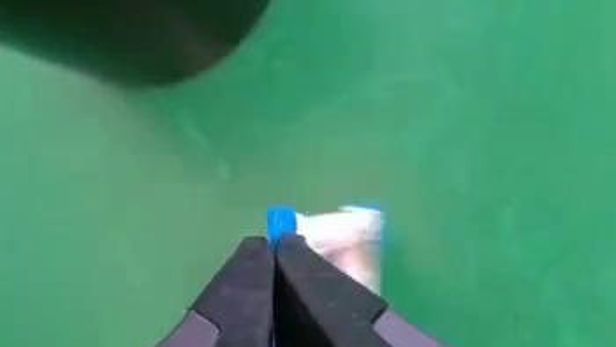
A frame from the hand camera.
* **pixel <166, 152> distance from viewpoint:** 23 cm
* **estimated 3D distance, pixel <432, 238> to the small pale blue-white candy packet at <340, 236>:** 3 cm
